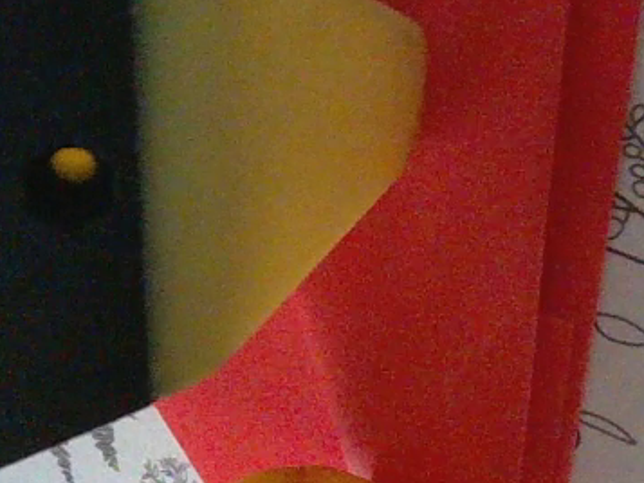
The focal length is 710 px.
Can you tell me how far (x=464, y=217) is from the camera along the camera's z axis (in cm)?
7.9

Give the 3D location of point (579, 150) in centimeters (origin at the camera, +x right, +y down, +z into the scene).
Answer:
(2.6, -0.9, 7.2)

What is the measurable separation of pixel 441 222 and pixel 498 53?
20 mm

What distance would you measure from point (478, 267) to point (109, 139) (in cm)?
4.8

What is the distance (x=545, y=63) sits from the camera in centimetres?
7.0

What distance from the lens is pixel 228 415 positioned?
111mm

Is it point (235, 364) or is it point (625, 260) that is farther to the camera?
point (235, 364)

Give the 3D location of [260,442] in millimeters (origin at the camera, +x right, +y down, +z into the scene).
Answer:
(-10, 31, 109)

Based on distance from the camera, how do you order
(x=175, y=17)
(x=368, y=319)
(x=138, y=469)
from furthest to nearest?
(x=138, y=469), (x=368, y=319), (x=175, y=17)

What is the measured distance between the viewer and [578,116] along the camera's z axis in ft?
0.233

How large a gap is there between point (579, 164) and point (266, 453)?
65 mm

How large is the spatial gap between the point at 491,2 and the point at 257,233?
0.118ft

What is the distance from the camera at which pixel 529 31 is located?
0.070 meters

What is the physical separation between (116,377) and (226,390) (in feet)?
0.199

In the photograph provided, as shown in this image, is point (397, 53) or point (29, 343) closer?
point (29, 343)

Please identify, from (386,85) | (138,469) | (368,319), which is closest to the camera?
(386,85)

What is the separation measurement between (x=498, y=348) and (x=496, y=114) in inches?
1.05

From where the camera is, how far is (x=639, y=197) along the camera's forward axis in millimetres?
71

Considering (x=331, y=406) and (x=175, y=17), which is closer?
(x=175, y=17)

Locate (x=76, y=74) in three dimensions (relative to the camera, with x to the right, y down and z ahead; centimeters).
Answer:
(-1.5, -1.0, 4.2)

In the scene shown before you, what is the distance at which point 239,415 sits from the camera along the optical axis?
4.32 inches

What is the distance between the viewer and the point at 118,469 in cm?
13.9

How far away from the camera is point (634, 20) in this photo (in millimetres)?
66
